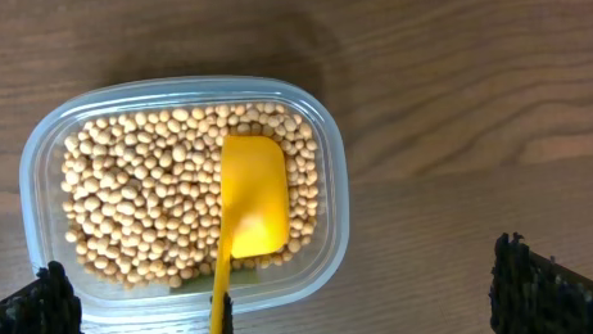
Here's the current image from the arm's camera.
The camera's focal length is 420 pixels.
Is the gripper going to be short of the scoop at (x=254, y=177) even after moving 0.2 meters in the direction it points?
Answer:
Nope
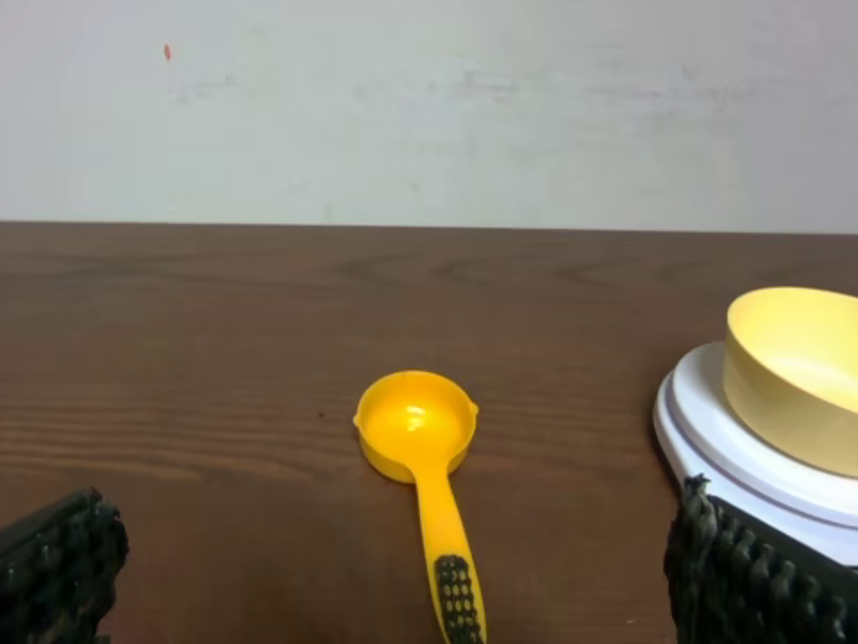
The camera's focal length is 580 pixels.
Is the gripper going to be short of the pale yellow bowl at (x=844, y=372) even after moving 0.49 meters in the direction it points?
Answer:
Nope
